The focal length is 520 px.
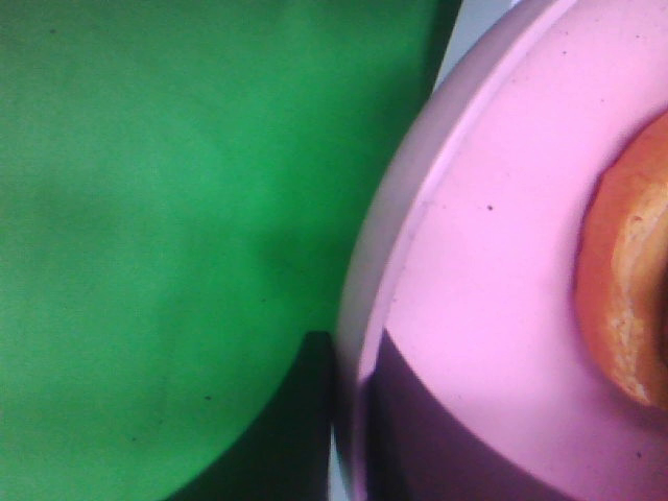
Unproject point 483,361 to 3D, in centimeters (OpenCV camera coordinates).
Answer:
(3.7, 3.2, 13.0)

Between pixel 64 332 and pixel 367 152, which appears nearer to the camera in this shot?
pixel 64 332

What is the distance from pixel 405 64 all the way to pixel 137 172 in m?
0.124

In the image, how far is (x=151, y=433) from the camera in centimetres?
21.3

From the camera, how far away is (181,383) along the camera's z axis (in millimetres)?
215

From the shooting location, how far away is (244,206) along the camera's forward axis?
0.691ft

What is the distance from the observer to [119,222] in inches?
7.41

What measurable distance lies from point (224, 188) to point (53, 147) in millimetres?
59

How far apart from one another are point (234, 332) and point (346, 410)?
0.439ft

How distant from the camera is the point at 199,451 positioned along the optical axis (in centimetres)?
22.6

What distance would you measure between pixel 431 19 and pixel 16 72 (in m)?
0.165

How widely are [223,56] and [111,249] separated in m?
0.081

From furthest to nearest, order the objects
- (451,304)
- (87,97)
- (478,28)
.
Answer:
(478,28), (87,97), (451,304)

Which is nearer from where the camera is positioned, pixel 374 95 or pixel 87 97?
pixel 87 97

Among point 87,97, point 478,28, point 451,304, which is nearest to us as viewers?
point 451,304

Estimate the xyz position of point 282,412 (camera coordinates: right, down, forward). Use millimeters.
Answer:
(-8, 29, 83)

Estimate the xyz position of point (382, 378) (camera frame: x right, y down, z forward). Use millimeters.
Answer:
(9, 26, 93)

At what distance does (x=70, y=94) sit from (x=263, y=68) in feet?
0.223

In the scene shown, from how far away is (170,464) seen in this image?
22.0cm

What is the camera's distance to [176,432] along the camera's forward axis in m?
0.219

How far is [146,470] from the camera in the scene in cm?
21.5

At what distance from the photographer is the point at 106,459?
205 millimetres
